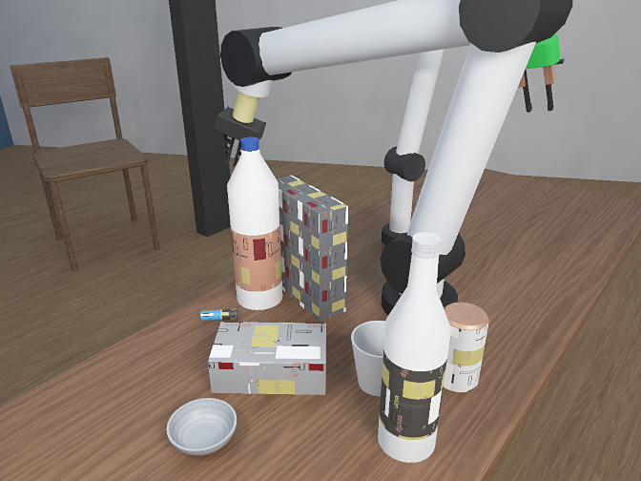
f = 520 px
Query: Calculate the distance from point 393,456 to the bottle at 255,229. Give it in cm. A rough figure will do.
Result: ~42 cm.
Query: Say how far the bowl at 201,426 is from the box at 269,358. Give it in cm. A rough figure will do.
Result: ~13 cm.
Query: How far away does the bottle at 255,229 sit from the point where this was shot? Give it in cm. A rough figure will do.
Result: ~89 cm.
